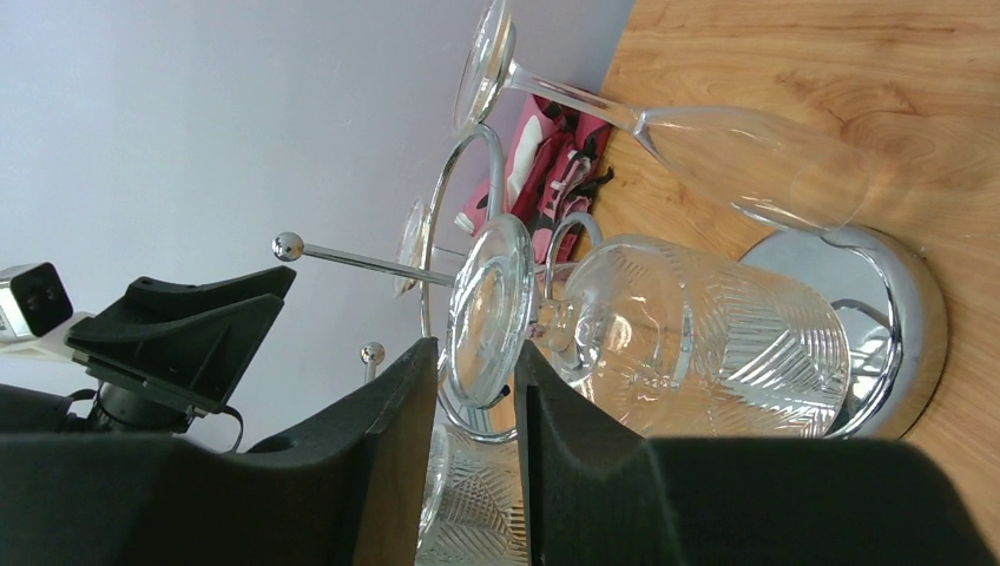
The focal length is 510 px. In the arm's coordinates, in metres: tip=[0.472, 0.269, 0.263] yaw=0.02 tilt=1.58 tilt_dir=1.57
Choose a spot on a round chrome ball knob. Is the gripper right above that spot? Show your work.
Round chrome ball knob: at (289, 247)
Where the gripper would land: (971, 474)
Error right in the image ≈ -0.069 m
Error up in the image ≈ 0.078 m
Image right, in the arm's axes = (cos(yaw), sin(yaw)) = (cos(0.02), sin(0.02)) = (1.000, 0.020)
Image up, in the arm's axes = (-sin(yaw), cos(yaw)) = (-0.020, 1.000)
Move = error right × image right + error up × image up = -0.069 × (1.000, 0.020) + 0.078 × (-0.020, 1.000) = (-0.071, 0.077) m
Goal = tip + move = (0.472, 0.269) + (-0.071, 0.077) = (0.401, 0.346) m
Length of the move = √((-0.071)² + 0.077²) = 0.105 m
Lined up (within 0.02 m)? 0.105 ≥ 0.02, so no
